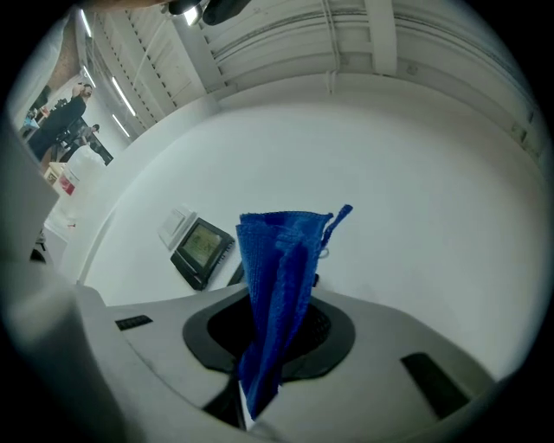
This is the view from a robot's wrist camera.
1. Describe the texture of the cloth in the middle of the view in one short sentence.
It has a soft, slightly fuzzy texture, like a towel.
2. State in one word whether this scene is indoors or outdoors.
Indoors
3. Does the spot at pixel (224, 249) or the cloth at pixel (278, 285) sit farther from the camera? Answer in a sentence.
It would be the spot at pixel (224, 249).
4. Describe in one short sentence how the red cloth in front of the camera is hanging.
The cloth is blue, not red, and it hangs in folds that narrow to a point at the bottom.
